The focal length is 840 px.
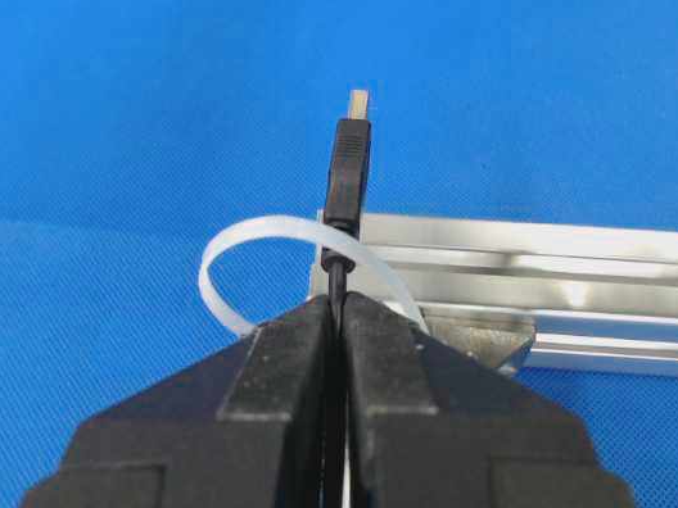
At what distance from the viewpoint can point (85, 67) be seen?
28.0cm

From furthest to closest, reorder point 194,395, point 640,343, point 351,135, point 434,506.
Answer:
point 640,343 → point 351,135 → point 194,395 → point 434,506

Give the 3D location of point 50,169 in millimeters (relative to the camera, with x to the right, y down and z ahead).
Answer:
(-88, -26, 256)

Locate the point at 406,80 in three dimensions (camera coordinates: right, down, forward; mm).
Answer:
(22, -57, 275)

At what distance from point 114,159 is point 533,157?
0.128 m

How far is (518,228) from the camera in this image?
20.0cm

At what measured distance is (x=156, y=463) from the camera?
8.2 cm

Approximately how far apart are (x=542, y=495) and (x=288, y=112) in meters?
0.205

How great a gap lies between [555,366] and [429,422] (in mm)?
125

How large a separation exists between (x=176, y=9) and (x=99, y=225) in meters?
0.094

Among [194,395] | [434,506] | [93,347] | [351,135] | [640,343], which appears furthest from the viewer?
[93,347]

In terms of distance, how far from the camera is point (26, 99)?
27.3 centimetres

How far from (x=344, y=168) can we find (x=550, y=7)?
17.4cm

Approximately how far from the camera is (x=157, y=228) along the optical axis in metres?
0.243

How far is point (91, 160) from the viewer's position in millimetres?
258

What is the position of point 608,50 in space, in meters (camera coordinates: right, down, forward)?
(0.090, -0.068, 0.282)

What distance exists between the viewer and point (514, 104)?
0.269 meters

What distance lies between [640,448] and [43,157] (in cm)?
19.1

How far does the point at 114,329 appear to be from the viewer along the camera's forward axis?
0.739 ft

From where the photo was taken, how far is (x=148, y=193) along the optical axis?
251mm

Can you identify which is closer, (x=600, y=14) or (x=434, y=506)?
(x=434, y=506)

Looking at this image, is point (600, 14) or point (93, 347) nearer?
point (93, 347)

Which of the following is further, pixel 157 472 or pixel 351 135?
pixel 351 135
